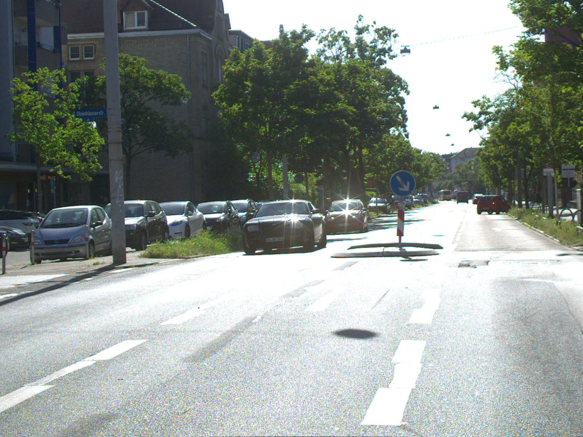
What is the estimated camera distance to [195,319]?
14.8 meters

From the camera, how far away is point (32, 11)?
233ft

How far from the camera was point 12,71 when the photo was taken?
70.4 meters

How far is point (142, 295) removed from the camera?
743 inches

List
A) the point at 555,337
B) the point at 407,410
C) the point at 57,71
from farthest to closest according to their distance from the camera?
1. the point at 57,71
2. the point at 555,337
3. the point at 407,410

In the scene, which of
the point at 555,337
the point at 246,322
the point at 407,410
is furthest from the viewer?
the point at 246,322

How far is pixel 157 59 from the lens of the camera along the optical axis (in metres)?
74.9

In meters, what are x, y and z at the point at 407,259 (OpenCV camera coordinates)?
(2.45, 0.87, 26.34)

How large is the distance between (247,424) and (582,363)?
3.88 metres

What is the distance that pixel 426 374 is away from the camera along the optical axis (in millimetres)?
10477

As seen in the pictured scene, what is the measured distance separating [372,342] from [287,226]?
21.4 metres

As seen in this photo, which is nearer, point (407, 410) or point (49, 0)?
point (407, 410)

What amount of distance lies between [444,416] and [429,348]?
340 cm

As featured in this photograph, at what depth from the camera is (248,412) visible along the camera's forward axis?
349 inches

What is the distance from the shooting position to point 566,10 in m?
35.6

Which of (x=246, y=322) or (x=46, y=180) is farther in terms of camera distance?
(x=46, y=180)

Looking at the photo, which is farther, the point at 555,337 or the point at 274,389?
the point at 555,337

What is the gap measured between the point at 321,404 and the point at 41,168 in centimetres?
6341

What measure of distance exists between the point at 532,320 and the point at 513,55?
22.2 m

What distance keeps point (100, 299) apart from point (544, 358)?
874cm

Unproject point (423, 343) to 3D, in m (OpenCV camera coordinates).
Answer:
(1.31, 1.23, 12.38)

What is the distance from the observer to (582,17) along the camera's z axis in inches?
1357

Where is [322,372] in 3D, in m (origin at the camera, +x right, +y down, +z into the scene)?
(0.26, 1.29, 10.49)
